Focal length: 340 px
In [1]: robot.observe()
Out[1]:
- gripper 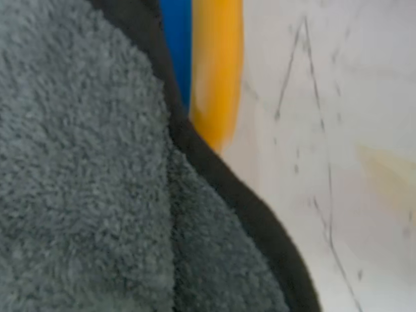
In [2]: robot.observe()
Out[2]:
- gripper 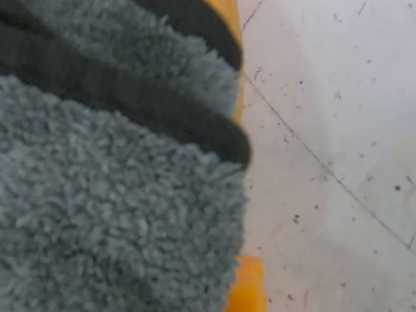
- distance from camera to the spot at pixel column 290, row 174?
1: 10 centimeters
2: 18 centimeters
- 2: 18 centimeters
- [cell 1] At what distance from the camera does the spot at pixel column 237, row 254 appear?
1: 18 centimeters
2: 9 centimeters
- 2: 9 centimeters
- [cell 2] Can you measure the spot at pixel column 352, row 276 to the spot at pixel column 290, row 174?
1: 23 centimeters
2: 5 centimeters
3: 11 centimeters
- 2: 5 centimeters
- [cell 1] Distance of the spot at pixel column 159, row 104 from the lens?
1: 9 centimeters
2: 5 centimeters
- 1: 9 centimeters
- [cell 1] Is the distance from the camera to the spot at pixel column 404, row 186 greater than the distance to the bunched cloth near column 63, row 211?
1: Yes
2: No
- 1: Yes
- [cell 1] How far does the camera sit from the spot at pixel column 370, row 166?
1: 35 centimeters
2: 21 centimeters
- 2: 21 centimeters
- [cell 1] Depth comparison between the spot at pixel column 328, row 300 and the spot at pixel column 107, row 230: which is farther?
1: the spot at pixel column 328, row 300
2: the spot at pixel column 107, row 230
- 1: the spot at pixel column 328, row 300
